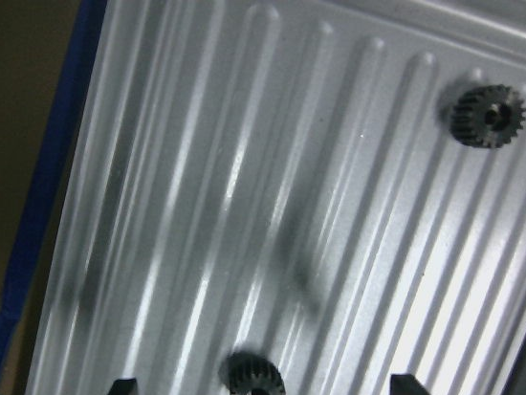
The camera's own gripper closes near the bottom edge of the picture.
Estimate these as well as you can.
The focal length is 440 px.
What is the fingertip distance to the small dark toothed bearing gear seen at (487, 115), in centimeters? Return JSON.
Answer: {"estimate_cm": 12.7}
